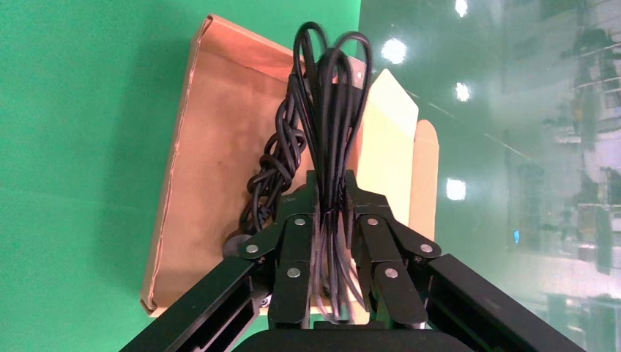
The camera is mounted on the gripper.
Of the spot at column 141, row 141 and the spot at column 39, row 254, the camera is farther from the spot at column 141, row 141.
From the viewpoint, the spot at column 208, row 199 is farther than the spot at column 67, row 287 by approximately 0.066 m.
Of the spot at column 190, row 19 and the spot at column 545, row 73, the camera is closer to the spot at column 190, row 19.
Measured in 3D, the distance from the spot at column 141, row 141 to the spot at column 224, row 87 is 0.095 m.
